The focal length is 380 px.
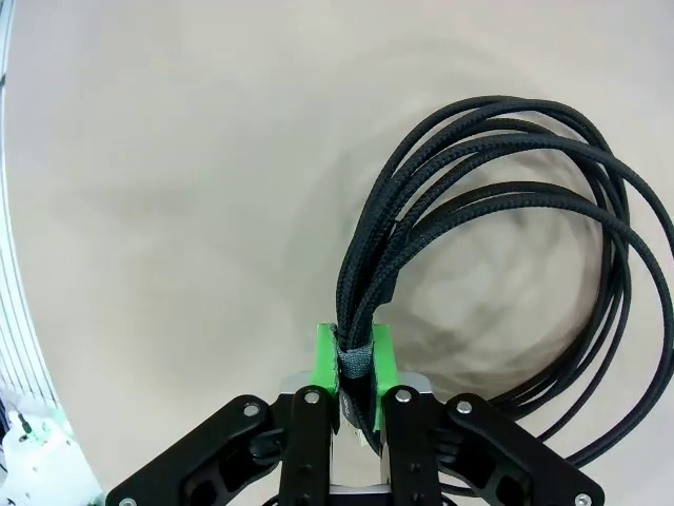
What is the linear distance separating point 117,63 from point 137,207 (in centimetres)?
7.7

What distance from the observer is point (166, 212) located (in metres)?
0.172

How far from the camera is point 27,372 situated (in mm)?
422

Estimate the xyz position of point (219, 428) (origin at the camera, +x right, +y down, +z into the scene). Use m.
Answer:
(-0.032, 0.044, 0.092)

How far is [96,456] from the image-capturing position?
236 millimetres

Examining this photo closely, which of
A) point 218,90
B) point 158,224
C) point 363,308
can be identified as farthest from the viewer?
point 158,224

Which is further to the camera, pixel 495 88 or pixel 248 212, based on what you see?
pixel 248 212

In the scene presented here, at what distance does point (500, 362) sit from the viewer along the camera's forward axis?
0.175 metres

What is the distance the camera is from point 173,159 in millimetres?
164

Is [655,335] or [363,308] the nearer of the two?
[363,308]

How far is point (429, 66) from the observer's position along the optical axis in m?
0.142

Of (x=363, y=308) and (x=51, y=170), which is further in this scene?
(x=51, y=170)

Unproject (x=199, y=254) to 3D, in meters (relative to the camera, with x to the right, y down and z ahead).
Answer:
(-0.067, -0.004, 0.176)

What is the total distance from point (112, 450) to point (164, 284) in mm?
163

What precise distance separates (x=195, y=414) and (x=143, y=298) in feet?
0.251

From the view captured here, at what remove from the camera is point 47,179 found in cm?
17.4

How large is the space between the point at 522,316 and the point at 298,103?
0.142 meters

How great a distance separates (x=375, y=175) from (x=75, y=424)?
28.5 centimetres

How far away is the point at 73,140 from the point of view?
166 millimetres

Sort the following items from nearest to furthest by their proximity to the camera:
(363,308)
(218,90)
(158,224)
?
1. (363,308)
2. (218,90)
3. (158,224)

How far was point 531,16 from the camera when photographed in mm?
129

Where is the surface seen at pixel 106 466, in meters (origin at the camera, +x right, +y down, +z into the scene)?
(-0.189, 0.166, 0.238)

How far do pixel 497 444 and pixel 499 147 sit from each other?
92 mm
